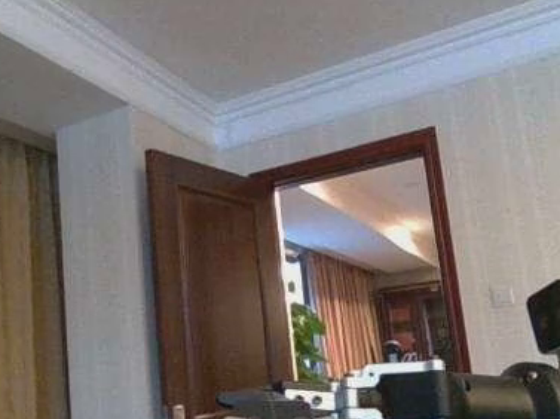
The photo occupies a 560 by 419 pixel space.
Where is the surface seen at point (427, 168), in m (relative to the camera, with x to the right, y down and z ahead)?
(0.644, -0.173, 2.659)

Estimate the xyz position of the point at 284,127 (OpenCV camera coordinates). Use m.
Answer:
(0.018, -0.406, 3.010)

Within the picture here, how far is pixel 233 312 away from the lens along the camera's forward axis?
2.507 meters

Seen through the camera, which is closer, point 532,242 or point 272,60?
point 532,242

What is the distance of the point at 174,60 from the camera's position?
8.809 feet

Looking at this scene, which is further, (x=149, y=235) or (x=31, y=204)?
(x=31, y=204)

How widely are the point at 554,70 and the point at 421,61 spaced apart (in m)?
0.553

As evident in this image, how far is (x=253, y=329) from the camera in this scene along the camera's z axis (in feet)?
8.474

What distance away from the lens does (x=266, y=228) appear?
113.14 inches

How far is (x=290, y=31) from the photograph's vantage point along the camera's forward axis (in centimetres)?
257.7

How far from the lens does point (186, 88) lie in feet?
9.486

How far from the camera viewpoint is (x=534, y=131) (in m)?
2.507

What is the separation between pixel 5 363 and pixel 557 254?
7.912 ft

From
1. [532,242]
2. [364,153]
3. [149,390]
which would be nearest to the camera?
[149,390]

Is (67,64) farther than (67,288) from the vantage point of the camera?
No

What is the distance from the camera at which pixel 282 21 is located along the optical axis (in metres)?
2.498

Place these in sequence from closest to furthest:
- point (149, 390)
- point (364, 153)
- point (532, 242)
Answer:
point (149, 390) < point (532, 242) < point (364, 153)

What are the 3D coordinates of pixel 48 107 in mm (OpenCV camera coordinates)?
(-976, -426, 2457)

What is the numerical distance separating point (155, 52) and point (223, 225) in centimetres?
80.9

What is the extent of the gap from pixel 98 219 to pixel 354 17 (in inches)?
53.36

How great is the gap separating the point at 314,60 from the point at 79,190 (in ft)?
4.051

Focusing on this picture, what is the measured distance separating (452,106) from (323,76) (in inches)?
25.03

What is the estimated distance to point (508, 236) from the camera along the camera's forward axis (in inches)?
96.57
